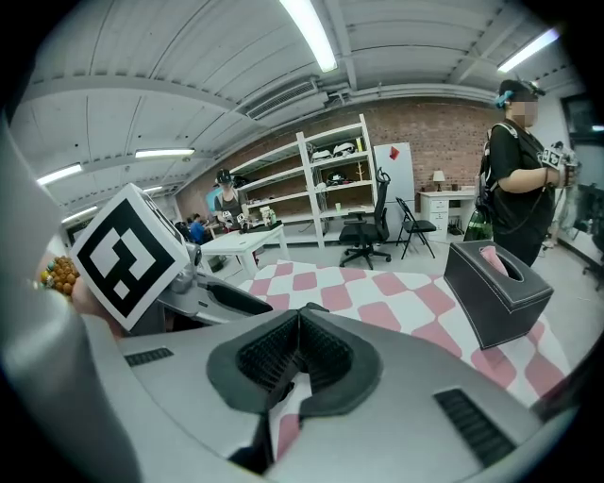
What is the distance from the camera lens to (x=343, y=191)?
2764 mm

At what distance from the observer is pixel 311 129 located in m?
2.529

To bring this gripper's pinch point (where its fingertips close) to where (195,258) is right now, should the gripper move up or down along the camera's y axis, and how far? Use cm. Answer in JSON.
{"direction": "up", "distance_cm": 3.3}

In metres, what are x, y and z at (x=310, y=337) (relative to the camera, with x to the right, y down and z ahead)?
(0.007, 0.067, 0.087)

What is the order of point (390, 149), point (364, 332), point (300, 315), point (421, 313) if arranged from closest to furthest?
1. point (364, 332)
2. point (300, 315)
3. point (421, 313)
4. point (390, 149)

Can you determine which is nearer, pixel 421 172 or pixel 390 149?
pixel 390 149

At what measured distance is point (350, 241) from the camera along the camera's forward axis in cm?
169.6

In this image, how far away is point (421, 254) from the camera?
5.619ft

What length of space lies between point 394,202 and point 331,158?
1.223 metres

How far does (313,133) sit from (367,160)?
4.180 ft

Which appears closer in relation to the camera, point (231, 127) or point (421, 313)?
point (421, 313)

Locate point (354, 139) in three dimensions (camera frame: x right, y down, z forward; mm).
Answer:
(987, -1878, 2231)

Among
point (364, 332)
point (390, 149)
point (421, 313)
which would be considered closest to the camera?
point (364, 332)

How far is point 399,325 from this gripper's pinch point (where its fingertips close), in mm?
236

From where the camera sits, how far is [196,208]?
15.623 ft

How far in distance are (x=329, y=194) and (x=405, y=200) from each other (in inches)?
57.90

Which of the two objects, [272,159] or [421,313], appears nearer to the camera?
[421,313]

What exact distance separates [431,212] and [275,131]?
11.619 ft

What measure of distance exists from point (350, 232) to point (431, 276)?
4.875 ft

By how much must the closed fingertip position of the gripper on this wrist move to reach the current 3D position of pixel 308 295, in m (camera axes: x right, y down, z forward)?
(0.025, 0.091, 0.245)

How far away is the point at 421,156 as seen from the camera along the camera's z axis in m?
1.972

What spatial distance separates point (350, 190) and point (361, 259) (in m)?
1.500

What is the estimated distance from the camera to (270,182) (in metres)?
3.035

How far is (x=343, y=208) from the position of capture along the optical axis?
256.6 centimetres

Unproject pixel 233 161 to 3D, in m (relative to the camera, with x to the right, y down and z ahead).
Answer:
(-1.906, -2.207, 3.495)

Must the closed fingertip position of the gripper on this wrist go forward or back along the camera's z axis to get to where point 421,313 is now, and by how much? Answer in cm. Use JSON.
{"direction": "forward", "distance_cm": 10.3}

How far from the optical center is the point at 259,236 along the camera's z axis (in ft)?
4.009
